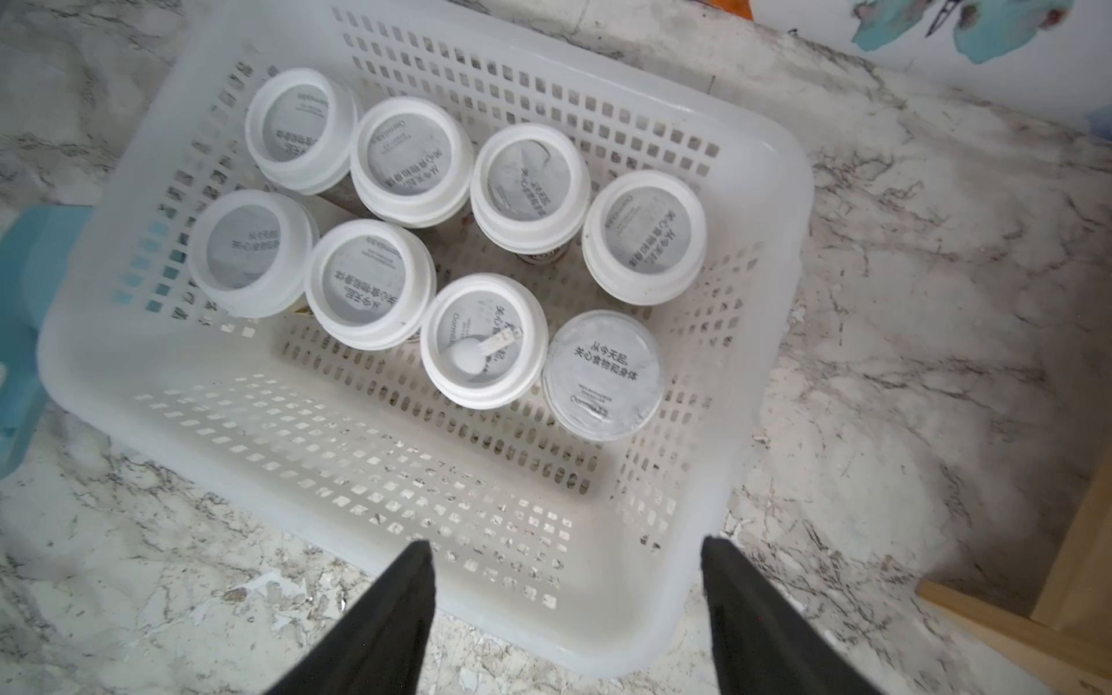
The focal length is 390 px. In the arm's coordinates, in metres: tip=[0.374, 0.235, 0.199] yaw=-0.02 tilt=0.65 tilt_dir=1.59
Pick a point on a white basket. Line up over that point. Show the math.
White basket: pixel (565, 527)
Going straight down, the gripper lands at: (568, 473)
Offset right in the image ≈ -0.001 m
Offset up in the image ≈ -0.029 m
Image right, in the arm's axes = (cos(yaw), sin(yaw)) = (cos(-0.02), sin(-0.02)) = (1.000, -0.020)
Image up, in the arm's axes = (-sin(yaw), cos(yaw)) = (0.020, 1.000)
Move = offset right · image right + offset up · image up = -0.001 · (1.000, -0.020) + (-0.029) · (0.020, 1.000) = (-0.002, -0.029) m
New position = tip + move = (0.374, 0.235) + (-0.002, -0.029) = (0.372, 0.206) m
Length of the move = √((-0.002)² + (-0.029)²) = 0.029 m
Lined up before moving (within 0.02 m)? 0.029 ≥ 0.02, so no
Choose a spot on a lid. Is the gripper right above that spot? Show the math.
Lid: pixel (604, 375)
Going straight down, the gripper lands at: (568, 473)
Offset right in the image ≈ 0.022 m
Offset up in the image ≈ 0.058 m
Image right, in the arm's axes = (cos(yaw), sin(yaw)) = (cos(-0.02), sin(-0.02)) = (1.000, -0.020)
Image up, in the arm's axes = (-sin(yaw), cos(yaw)) = (0.020, 1.000)
Move = offset right · image right + offset up · image up = 0.022 · (1.000, -0.020) + 0.058 · (0.020, 1.000) = (0.023, 0.058) m
New position = tip + move = (0.374, 0.235) + (0.023, 0.058) = (0.397, 0.293) m
Length of the move = √(0.023² + 0.058²) = 0.062 m
Lined up (within 0.02 m)? 0.062 ≥ 0.02, so no
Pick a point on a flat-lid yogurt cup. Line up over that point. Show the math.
Flat-lid yogurt cup: pixel (372, 273)
Going straight down, the gripper lands at: (568, 473)
Offset right in the image ≈ -0.111 m
Offset up in the image ≈ 0.111 m
Image right, in the arm's axes = (cos(yaw), sin(yaw)) = (cos(-0.02), sin(-0.02)) = (1.000, -0.020)
Image up, in the arm's axes = (-sin(yaw), cos(yaw)) = (0.020, 1.000)
Move = offset right · image right + offset up · image up = -0.111 · (1.000, -0.020) + 0.111 · (0.020, 1.000) = (-0.109, 0.113) m
New position = tip + move = (0.374, 0.235) + (-0.109, 0.113) = (0.265, 0.348) m
Length of the move = √((-0.109)² + 0.113²) = 0.157 m
Lined up before moving (within 0.02 m)? 0.157 ≥ 0.02, so no
